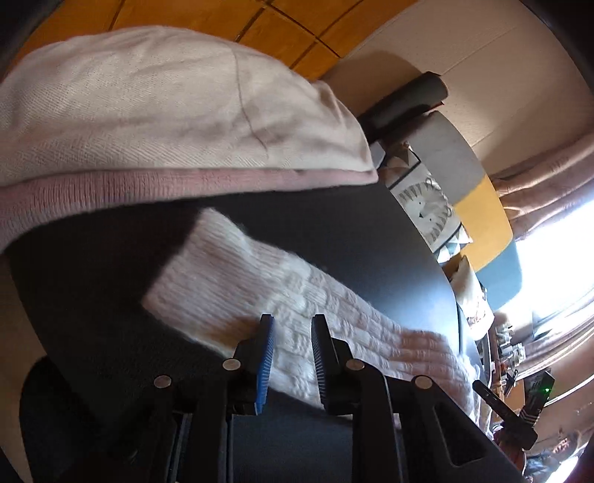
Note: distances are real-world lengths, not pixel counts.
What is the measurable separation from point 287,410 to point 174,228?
5.35 inches

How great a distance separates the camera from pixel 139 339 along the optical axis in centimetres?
9.2

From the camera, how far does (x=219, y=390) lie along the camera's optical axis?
64mm

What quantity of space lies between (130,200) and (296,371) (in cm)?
14.9

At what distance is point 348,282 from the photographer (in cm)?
21.2

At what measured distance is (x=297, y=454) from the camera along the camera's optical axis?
11.2cm

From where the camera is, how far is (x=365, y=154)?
309mm

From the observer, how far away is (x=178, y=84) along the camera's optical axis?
0.117 metres

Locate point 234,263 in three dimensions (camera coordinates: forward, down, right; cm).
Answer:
(14.5, 0.2, -3.7)

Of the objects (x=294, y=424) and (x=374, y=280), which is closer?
(x=294, y=424)

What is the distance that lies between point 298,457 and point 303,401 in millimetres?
44

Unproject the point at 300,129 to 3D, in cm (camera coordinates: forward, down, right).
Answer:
(20.5, -13.1, 0.9)

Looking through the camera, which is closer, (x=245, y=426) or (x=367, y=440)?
(x=367, y=440)

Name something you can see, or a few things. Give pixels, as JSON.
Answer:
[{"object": "window", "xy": [557, 260]}]

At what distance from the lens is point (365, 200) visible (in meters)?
0.325

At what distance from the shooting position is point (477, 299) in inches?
32.25

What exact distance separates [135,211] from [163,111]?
6.9 centimetres

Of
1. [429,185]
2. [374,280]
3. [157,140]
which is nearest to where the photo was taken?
[157,140]
